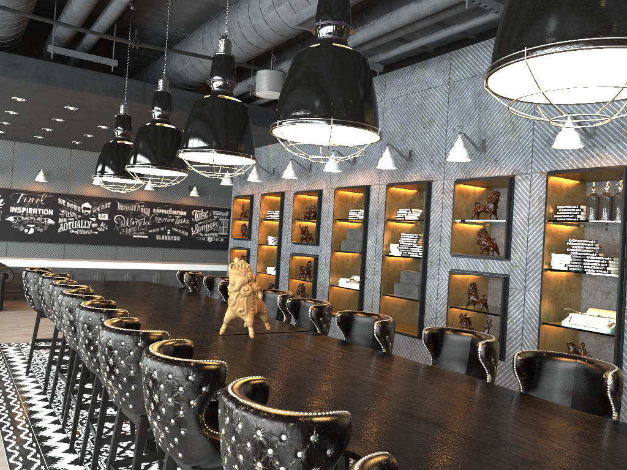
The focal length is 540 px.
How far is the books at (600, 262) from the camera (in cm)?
474.7
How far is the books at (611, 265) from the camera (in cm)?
474.0
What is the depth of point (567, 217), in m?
4.974
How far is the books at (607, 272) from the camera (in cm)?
471.7
